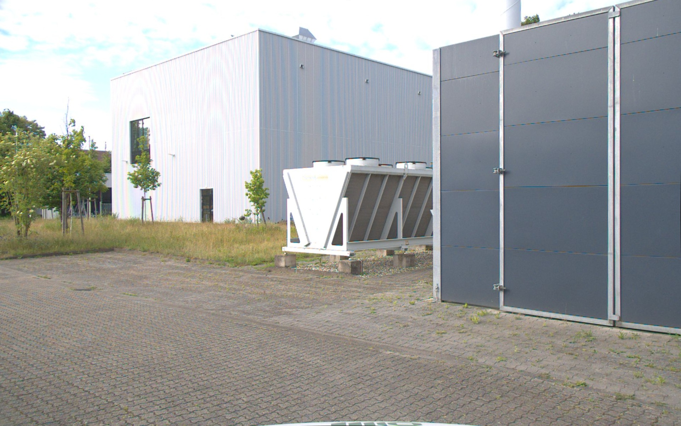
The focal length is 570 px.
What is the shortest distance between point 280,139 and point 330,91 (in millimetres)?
7148

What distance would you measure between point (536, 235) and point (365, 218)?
704cm

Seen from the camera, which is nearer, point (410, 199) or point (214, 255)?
point (410, 199)

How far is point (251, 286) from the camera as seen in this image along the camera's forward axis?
12.1m

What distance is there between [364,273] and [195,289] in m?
3.80

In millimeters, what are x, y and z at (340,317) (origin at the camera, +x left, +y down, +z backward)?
(78, 1493, -8324)

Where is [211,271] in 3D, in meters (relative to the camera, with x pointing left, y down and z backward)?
(3.62, 1.59, -15.41)

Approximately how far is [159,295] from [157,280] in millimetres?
2534

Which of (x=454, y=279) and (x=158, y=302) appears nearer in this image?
(x=454, y=279)

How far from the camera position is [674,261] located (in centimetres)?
650

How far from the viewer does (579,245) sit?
723 cm

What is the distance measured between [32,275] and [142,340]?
32.8ft

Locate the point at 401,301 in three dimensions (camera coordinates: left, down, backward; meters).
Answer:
(-0.89, 1.40, -9.17)

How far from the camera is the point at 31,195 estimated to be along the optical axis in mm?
20820

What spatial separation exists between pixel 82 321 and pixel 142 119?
51.2 meters

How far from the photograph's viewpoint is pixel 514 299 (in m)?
7.85

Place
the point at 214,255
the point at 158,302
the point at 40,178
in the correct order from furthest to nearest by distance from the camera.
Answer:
1. the point at 40,178
2. the point at 214,255
3. the point at 158,302

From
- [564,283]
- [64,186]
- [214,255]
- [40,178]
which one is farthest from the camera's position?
[64,186]

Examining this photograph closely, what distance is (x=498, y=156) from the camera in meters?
8.18

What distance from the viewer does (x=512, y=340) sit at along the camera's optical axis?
650 centimetres

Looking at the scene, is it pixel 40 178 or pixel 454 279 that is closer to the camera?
pixel 454 279

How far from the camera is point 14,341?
724cm

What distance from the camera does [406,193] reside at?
1509cm
